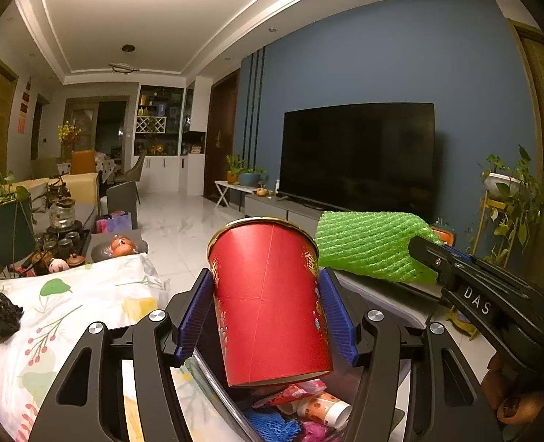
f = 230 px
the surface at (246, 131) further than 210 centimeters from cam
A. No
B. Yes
B
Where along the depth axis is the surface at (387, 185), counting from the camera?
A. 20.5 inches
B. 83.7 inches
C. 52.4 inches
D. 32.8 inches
C
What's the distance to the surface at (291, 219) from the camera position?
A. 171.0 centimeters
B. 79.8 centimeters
A
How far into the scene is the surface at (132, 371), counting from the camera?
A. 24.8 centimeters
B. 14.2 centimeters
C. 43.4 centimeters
B
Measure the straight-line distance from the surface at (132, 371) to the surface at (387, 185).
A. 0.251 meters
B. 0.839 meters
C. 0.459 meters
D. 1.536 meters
D
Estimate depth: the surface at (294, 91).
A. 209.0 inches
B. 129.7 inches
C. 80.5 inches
C
